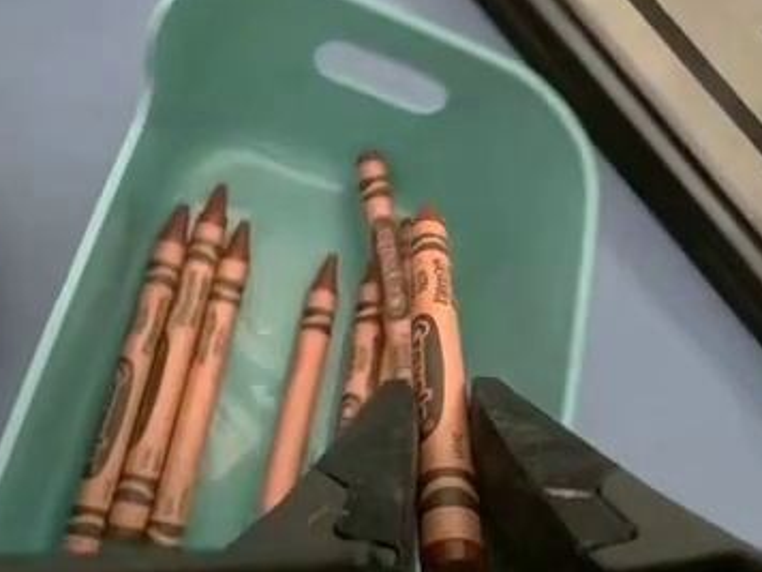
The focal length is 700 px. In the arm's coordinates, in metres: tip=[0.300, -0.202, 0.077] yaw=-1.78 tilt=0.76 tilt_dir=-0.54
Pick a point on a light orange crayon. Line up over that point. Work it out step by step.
Light orange crayon: at (454, 564)
Going straight down, the gripper lands at: (327, 483)
Error right in the image ≈ -0.008 m, after correcting for the viewing angle (in raw pixels, the point is right of the landing spot)
Error up in the image ≈ -0.020 m
Image right, in the arm's axes = (cos(yaw), sin(yaw)) = (cos(-1.78), sin(-1.78)) = (-0.208, -0.978)
Image up, in the arm's axes = (-sin(yaw), cos(yaw)) = (0.978, -0.208)
Move = error right × image right + error up × image up = -0.008 × (-0.208, -0.978) + (-0.020) × (0.978, -0.208) = (-0.018, 0.012) m
Goal = tip + move = (0.300, -0.202) + (-0.018, 0.012) = (0.282, -0.190) m
Distance to move = √((-0.018)² + 0.012²) = 0.022 m
Lined up before the move (within 0.02 m)? 0.022 ≥ 0.02, so no
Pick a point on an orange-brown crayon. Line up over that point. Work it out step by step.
Orange-brown crayon: at (142, 348)
Going straight down, the gripper lands at: (327, 483)
Error right in the image ≈ -0.049 m
Error up in the image ≈ 0.028 m
Image right, in the arm's axes = (cos(yaw), sin(yaw)) = (cos(-1.78), sin(-1.78)) = (-0.208, -0.978)
Image up, in the arm's axes = (-sin(yaw), cos(yaw)) = (0.978, -0.208)
Move = error right × image right + error up × image up = -0.049 × (-0.208, -0.978) + 0.028 × (0.978, -0.208) = (0.038, 0.042) m
Goal = tip + move = (0.300, -0.202) + (0.038, 0.042) = (0.338, -0.160) m
Distance to move = √(0.038² + 0.042²) = 0.057 m
Lined up before the move (within 0.02 m)? 0.057 ≥ 0.02, so no
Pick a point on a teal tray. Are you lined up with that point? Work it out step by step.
Teal tray: at (255, 123)
Going straight down, the gripper lands at: (327, 483)
Error right in the image ≈ -0.026 m
Error up in the image ≈ 0.093 m
Image right, in the arm's axes = (cos(yaw), sin(yaw)) = (cos(-1.78), sin(-1.78)) = (-0.208, -0.978)
Image up, in the arm's axes = (-sin(yaw), cos(yaw)) = (0.978, -0.208)
Move = error right × image right + error up × image up = -0.026 × (-0.208, -0.978) + 0.093 × (0.978, -0.208) = (0.096, 0.006) m
Goal = tip + move = (0.300, -0.202) + (0.096, 0.006) = (0.396, -0.196) m
Distance to move = √(0.096² + 0.006²) = 0.096 m
Lined up (within 0.02 m)? 0.096 ≥ 0.02, so no
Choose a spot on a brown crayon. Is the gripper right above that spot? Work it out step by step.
Brown crayon: at (135, 489)
Going straight down, the gripper lands at: (327, 483)
Error right in the image ≈ -0.046 m
Error up in the image ≈ -0.004 m
Image right, in the arm's axes = (cos(yaw), sin(yaw)) = (cos(-1.78), sin(-1.78)) = (-0.208, -0.978)
Image up, in the arm's axes = (-sin(yaw), cos(yaw)) = (0.978, -0.208)
Move = error right × image right + error up × image up = -0.046 × (-0.208, -0.978) + (-0.004) × (0.978, -0.208) = (0.006, 0.046) m
Goal = tip + move = (0.300, -0.202) + (0.006, 0.046) = (0.306, -0.156) m
Distance to move = √(0.006² + 0.046²) = 0.046 m
Lined up (within 0.02 m)? 0.046 ≥ 0.02, so no
